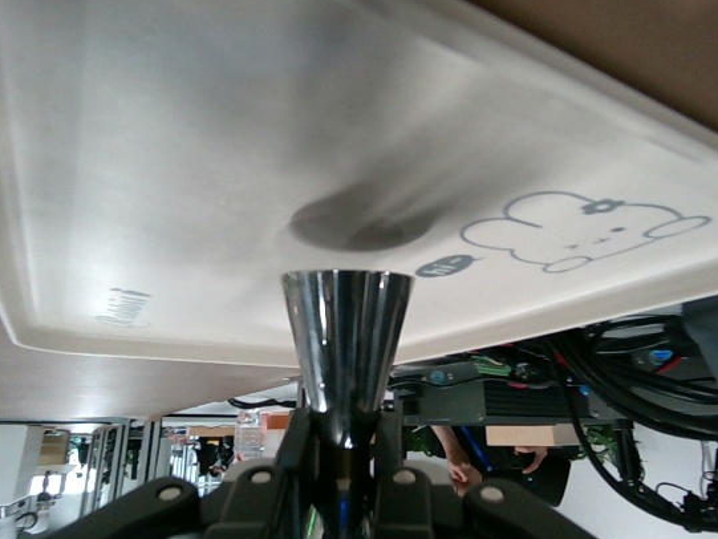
Euclidean distance the steel jigger @ 344,348 to the spot at pixel 244,75	8.0 centimeters.
Euclidean distance the spot at pixel 558,194 to the spot at pixel 544,353	25.0 centimeters.
Euclidean distance the spot at pixel 404,311 to the spot at pixel 597,327	17.4 centimeters.
Euclidean distance the spot at pixel 297,283 to the spot at pixel 443,48	8.5 centimeters.
the steel jigger @ 344,348 depth (from camera)	14.4 centimeters.
range to the spot at pixel 558,194	13.2 centimeters.
